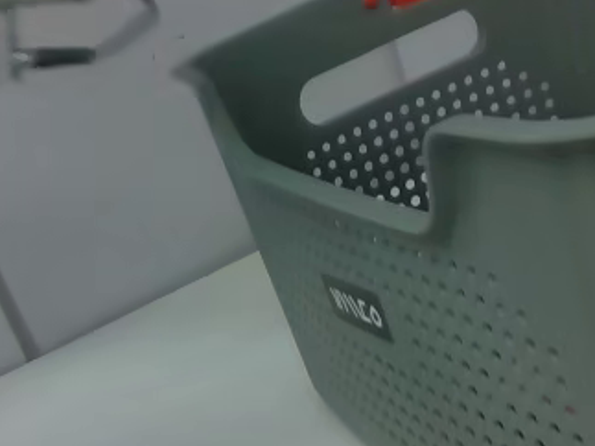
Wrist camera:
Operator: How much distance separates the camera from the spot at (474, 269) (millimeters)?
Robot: 356 millimeters
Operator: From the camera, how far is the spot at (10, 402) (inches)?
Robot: 30.5 inches
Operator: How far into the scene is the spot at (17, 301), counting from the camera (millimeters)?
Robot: 833 millimeters
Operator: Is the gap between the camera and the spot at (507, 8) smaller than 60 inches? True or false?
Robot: true
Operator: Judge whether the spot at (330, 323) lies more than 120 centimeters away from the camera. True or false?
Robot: false
